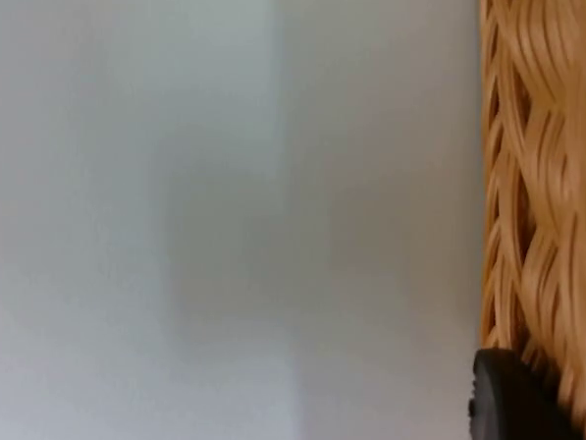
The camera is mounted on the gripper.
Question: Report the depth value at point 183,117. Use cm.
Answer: About 12.6 centimetres

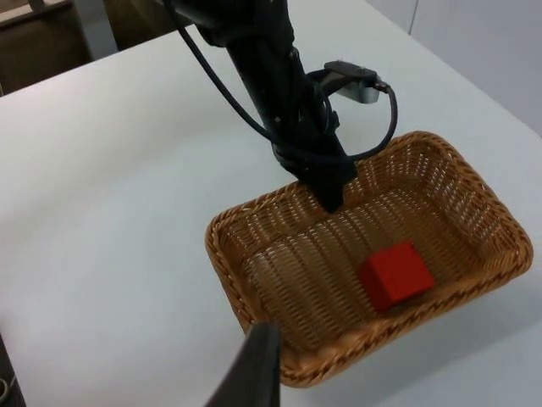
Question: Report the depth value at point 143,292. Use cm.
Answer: About 56.2 centimetres

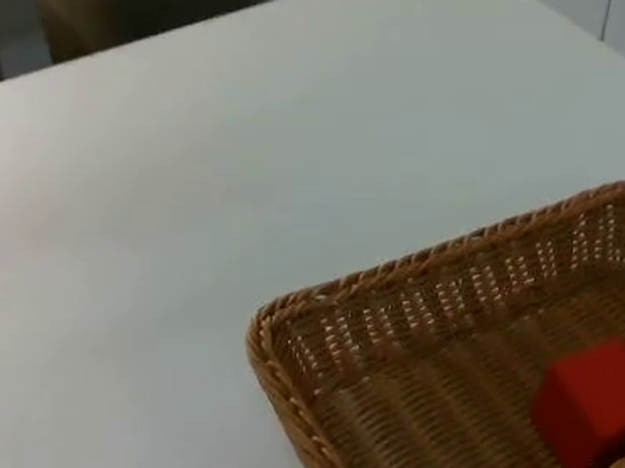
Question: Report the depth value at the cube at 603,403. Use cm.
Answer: About 51.2 centimetres

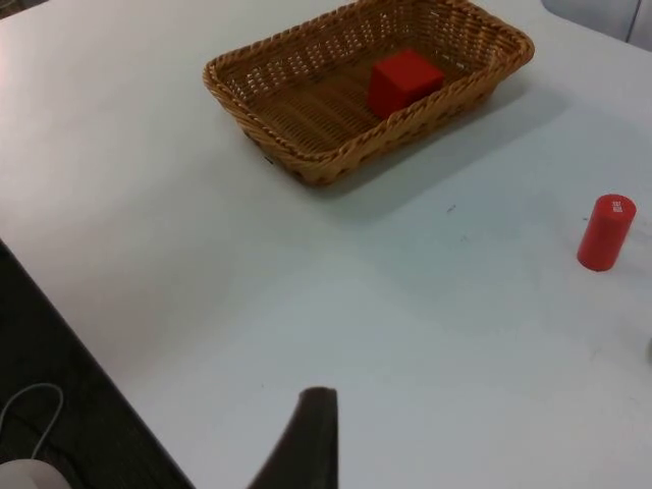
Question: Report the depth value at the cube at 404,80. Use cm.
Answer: About 57.5 centimetres

